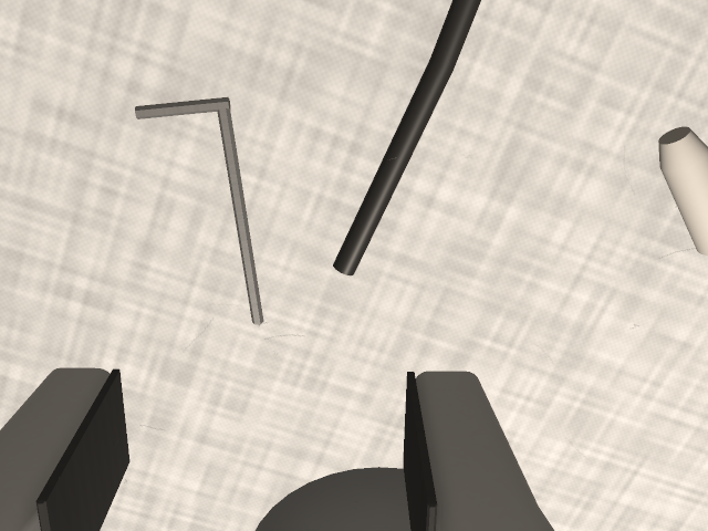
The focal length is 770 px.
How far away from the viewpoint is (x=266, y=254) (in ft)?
0.708

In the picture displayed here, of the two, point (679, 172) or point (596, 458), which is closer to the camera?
point (679, 172)

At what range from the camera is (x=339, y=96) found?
19.8cm

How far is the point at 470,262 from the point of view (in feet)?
0.716

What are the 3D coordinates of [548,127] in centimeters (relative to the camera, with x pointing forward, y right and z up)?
(20.3, 5.1, 3.6)

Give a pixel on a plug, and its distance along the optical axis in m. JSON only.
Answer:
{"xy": [701, 197], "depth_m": 0.199}

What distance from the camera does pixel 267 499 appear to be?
9.90 inches

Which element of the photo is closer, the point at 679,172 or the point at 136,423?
the point at 679,172

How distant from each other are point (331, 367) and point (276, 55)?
0.093 meters

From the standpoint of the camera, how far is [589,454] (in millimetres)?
247

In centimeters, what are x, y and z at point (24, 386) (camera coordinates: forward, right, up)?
(23.2, -10.0, -3.7)

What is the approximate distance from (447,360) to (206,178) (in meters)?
0.089

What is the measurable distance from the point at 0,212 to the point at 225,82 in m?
0.073

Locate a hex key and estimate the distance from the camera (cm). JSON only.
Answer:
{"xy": [232, 177], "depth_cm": 20.3}

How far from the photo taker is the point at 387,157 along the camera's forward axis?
200 mm

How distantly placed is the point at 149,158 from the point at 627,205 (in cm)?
13.1

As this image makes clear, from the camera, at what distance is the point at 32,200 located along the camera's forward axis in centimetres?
20.8

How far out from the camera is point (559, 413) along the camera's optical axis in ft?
0.787
